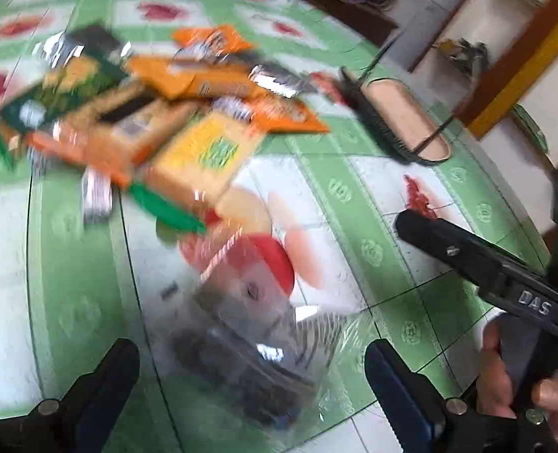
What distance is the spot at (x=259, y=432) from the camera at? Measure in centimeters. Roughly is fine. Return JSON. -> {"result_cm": 13}
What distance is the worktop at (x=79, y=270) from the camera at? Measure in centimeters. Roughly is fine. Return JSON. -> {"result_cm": 14}
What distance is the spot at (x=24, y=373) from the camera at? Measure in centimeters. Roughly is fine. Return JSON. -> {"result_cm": 10}
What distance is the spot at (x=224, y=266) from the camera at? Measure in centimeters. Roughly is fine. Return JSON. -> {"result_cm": 17}
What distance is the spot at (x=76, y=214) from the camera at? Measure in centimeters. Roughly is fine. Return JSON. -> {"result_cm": 15}
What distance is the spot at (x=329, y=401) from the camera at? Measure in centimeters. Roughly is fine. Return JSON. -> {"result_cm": 15}
